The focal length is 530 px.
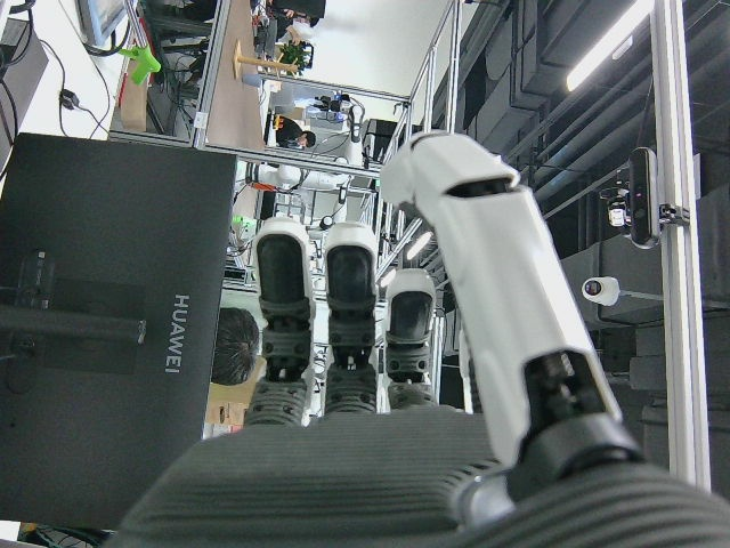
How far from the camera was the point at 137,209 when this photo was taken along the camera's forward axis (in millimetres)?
750

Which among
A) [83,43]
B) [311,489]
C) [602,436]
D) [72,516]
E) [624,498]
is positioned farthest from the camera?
[83,43]

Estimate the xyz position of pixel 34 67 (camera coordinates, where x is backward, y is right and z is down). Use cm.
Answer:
(-82.8, -52.3, -33.0)

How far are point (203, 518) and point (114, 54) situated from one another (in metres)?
1.409

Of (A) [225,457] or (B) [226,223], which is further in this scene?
(B) [226,223]

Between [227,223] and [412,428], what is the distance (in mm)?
626

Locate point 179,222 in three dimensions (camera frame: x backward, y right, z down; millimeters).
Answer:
(-752, -266, -79)

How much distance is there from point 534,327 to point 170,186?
29.26 inches

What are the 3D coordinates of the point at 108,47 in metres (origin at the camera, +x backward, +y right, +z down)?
(-1.224, -0.598, -0.534)

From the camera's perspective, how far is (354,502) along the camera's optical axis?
0.151 metres

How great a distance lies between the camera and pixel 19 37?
78.1 centimetres

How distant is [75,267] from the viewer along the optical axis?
2.396ft

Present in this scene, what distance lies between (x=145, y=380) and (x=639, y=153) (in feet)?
2.279

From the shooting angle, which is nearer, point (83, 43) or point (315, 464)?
point (315, 464)

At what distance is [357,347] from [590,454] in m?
0.138

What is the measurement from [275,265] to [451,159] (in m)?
0.074

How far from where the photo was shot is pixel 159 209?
2.469 ft

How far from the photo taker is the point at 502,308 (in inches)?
4.08

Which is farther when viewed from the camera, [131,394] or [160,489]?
[131,394]

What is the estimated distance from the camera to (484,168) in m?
0.189

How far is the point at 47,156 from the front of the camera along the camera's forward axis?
75.7 cm

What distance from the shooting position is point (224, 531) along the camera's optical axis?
0.485 ft

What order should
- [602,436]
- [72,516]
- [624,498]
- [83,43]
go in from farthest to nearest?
[83,43] > [72,516] > [624,498] > [602,436]
